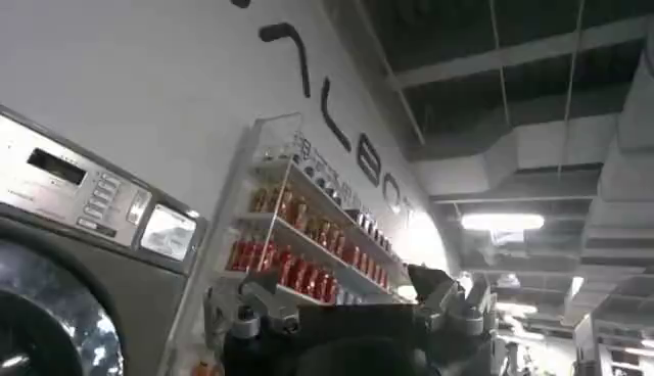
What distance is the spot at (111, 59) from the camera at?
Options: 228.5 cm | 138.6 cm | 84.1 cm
138.6 cm
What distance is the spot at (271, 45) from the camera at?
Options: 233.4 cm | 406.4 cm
233.4 cm
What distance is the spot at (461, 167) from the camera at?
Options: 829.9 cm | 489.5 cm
489.5 cm
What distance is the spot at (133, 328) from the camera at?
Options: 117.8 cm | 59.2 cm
59.2 cm
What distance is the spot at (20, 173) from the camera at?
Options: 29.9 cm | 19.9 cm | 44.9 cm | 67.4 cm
44.9 cm
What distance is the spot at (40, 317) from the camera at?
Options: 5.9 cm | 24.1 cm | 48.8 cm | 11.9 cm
48.8 cm
